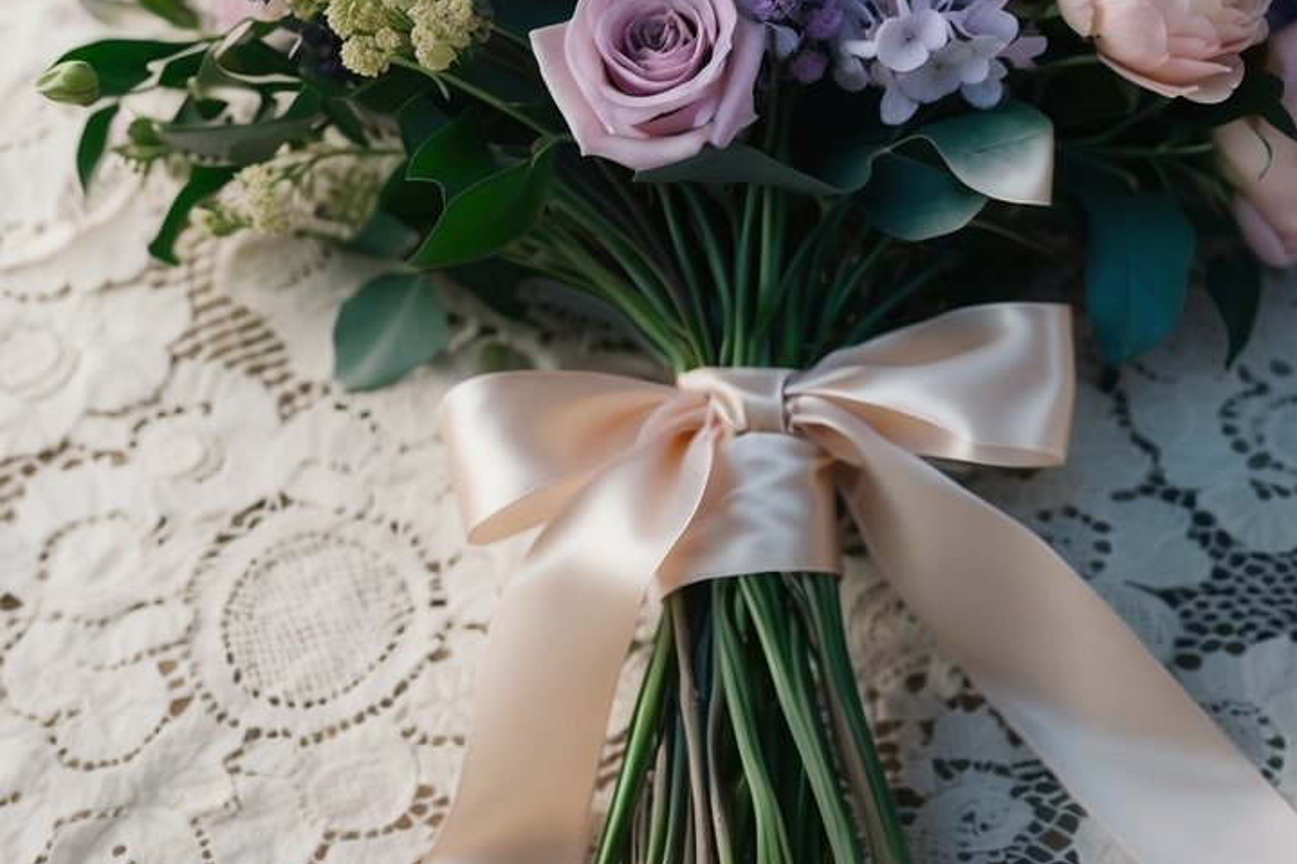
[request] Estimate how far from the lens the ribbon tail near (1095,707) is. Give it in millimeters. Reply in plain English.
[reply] Approximately 879 millimetres.
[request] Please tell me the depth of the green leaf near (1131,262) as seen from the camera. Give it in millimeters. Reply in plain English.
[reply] I'd say 917 millimetres.
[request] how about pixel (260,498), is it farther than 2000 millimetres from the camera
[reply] no
